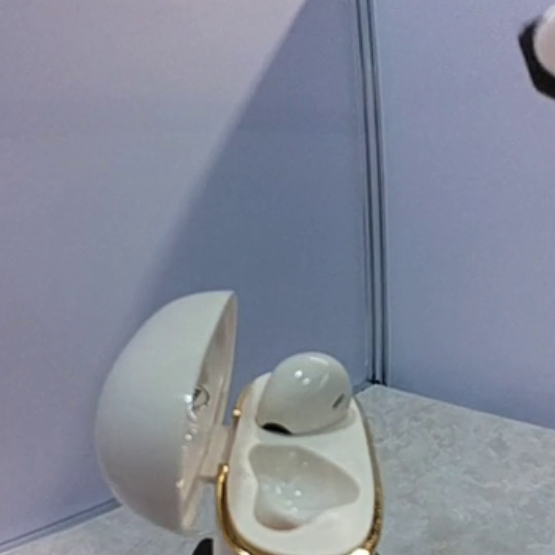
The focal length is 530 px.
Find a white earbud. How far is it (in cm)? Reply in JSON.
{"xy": [306, 397], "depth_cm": 8.2}
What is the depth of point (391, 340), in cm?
105.4
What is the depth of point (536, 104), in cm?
75.0
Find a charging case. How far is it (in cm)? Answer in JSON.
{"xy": [298, 497], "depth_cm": 6.8}
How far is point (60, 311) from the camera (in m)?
0.60
